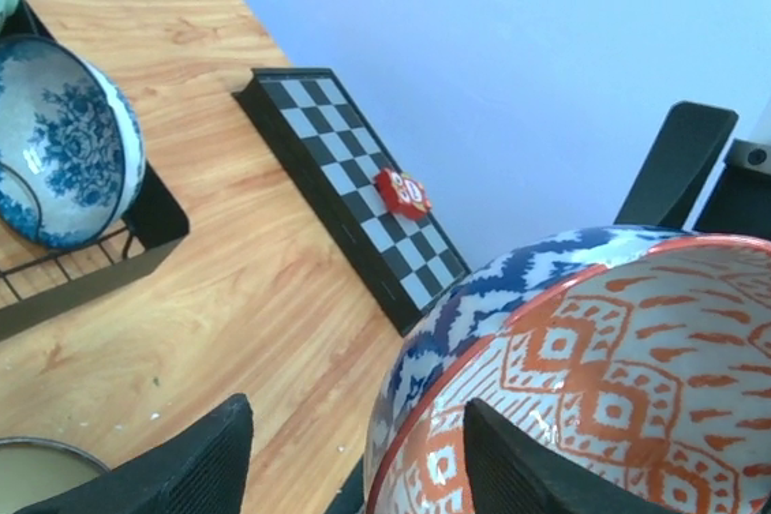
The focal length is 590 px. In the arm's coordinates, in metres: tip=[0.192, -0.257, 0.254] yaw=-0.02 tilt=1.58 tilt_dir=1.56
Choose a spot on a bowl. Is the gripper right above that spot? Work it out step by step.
Bowl: at (52, 137)
Going straight down, the gripper lands at: (355, 406)
Error right in the picture ≈ -0.104 m
Error up in the picture ≈ 0.260 m
Picture right, in the arm's axes = (cos(yaw), sin(yaw)) = (cos(-0.02), sin(-0.02)) = (1.000, -0.020)
Picture up, in the arm's axes = (-sin(yaw), cos(yaw)) = (0.020, 1.000)
Move = error right × picture right + error up × picture up = -0.104 × (1.000, -0.020) + 0.260 × (0.020, 1.000) = (-0.099, 0.262) m
New position = tip + move = (0.192, -0.257) + (-0.099, 0.262) = (0.093, 0.005) m
Length of the move = √((-0.099)² + 0.262²) = 0.280 m
Lined up (within 0.02 m)? 0.280 ≥ 0.02, so no
